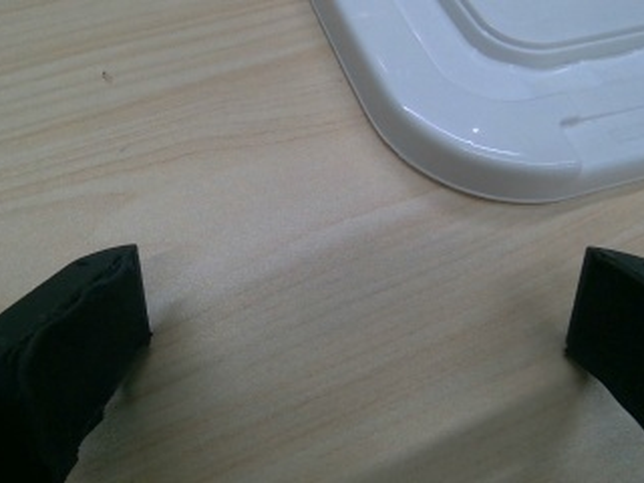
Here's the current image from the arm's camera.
In this picture, how far from the camera is pixel (564,256)?
Answer: 107 millimetres
what depth is pixel (91,453) at
Answer: 87 millimetres
please estimate depth for pixel (502,371)
Answer: 94 millimetres
Camera distance of pixel (186,355)?
Answer: 95 millimetres
Guess how far pixel (284,270) is from the lens.
Answer: 104 millimetres
Distance, pixel (626,212) to pixel (186,355)?
Answer: 114 millimetres
Is pixel (626,212) at less than 260 millimetres from the camera? (yes/no)
Answer: yes
